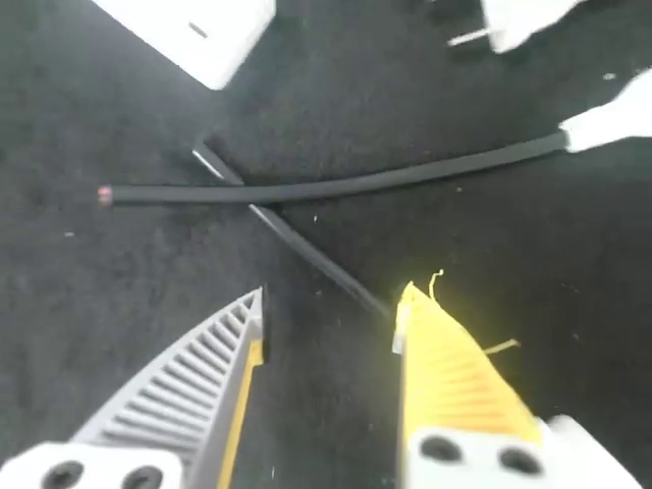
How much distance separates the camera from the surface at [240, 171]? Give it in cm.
about 12.8 centimeters

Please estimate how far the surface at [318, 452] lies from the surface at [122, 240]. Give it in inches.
about 3.4 inches

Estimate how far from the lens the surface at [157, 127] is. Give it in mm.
about 124 millimeters

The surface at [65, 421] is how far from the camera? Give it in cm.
about 13.6 centimeters

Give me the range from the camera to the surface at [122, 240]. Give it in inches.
about 5.0 inches

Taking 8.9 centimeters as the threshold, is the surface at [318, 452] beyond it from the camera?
yes

